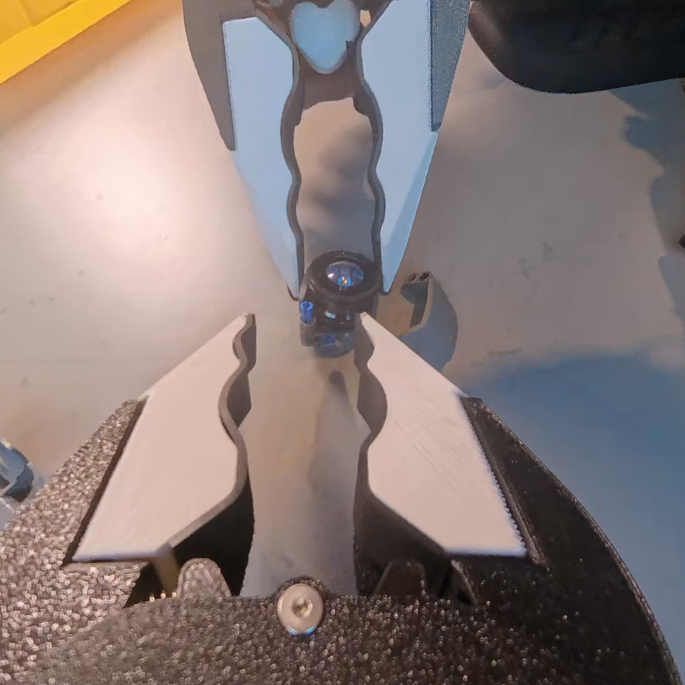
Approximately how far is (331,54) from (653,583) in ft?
0.789

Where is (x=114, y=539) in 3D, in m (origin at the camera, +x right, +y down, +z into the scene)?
(-0.038, 0.032, 0.060)

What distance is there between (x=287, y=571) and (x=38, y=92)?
1.128 ft

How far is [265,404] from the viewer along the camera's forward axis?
17.4 cm

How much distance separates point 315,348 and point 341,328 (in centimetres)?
2.2

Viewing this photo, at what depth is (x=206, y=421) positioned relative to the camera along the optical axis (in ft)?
0.278

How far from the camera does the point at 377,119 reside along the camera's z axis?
0.500 ft

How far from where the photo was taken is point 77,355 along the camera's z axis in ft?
0.584

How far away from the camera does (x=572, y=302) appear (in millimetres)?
210

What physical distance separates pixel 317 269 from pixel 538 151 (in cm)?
18.4

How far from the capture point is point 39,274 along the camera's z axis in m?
0.197

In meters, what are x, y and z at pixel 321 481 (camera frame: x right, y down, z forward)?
(-0.010, 0.058, 0.160)

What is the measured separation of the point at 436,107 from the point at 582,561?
0.148 meters

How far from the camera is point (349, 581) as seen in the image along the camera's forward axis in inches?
5.68

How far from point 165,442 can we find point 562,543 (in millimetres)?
75

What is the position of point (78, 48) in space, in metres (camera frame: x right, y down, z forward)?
(-0.200, -0.220, 0.290)

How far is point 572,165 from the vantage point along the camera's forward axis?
257 millimetres

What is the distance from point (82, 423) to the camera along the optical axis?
0.163m
